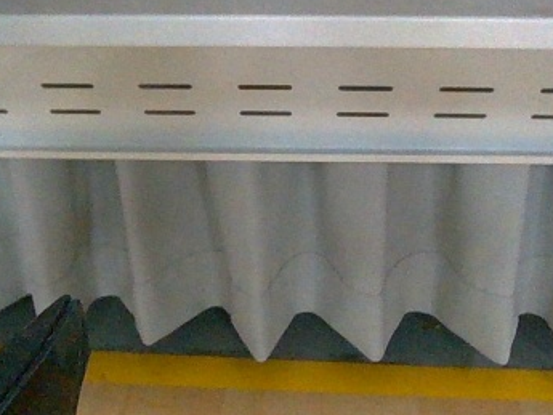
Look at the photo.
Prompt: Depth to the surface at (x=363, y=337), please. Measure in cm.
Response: Roughly 81.1 centimetres from the viewpoint.

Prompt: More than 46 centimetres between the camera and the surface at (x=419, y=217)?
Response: Yes.

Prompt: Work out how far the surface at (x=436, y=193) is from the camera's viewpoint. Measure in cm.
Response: Its depth is about 76.0 centimetres.

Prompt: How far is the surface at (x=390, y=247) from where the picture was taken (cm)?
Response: 78.1 centimetres.

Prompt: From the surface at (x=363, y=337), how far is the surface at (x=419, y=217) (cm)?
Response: It's about 16.8 centimetres.

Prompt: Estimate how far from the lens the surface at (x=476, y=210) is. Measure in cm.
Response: The depth is 73.7 centimetres.

